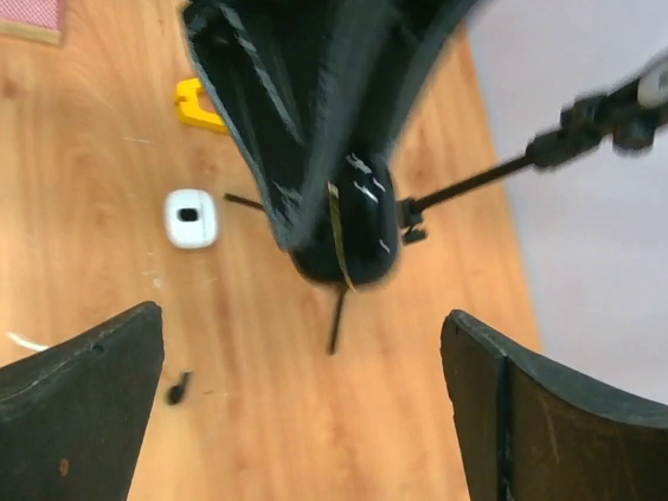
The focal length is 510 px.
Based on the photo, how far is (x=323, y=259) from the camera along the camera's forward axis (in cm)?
17.6

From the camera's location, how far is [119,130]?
451mm

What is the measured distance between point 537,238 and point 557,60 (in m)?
0.23

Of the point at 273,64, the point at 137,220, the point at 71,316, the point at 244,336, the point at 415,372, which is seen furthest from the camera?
the point at 415,372

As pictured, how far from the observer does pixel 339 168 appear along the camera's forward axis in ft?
0.55

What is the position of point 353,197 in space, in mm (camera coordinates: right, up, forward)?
(6, 17, 167)

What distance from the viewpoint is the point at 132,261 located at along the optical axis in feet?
1.42

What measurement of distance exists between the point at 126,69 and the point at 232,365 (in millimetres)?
291

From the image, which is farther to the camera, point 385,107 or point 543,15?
point 543,15

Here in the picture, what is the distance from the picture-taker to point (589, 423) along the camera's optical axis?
0.07m

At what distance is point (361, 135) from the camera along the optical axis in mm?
176

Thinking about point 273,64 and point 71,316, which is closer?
point 273,64

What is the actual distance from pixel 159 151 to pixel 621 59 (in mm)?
517

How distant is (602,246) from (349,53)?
22.67 inches

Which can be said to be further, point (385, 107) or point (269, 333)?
point (269, 333)

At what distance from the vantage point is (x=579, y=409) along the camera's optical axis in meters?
0.07

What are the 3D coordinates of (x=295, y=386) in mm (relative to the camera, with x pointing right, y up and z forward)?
(-37, -131, 488)

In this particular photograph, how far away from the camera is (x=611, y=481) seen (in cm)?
6.2

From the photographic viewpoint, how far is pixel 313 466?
1.574 ft

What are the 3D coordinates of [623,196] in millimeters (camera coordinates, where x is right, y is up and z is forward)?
(334, 63, 592)

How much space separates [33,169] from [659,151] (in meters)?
0.62

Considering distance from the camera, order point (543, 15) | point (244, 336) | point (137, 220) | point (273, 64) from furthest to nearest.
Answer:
point (543, 15) > point (244, 336) > point (137, 220) > point (273, 64)

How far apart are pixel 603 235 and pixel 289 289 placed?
386 millimetres
